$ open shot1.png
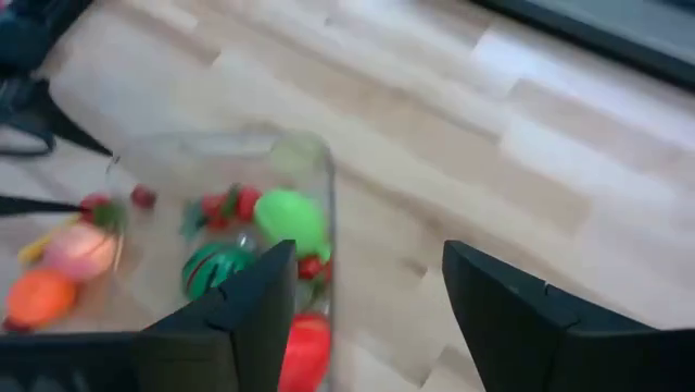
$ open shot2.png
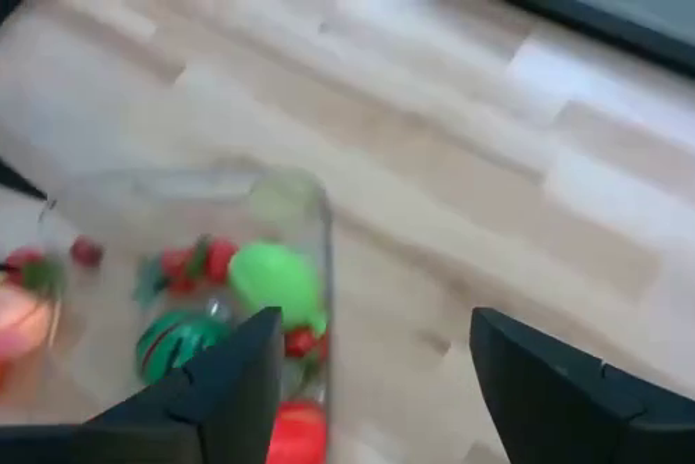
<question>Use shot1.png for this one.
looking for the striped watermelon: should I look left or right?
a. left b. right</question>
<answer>a.</answer>
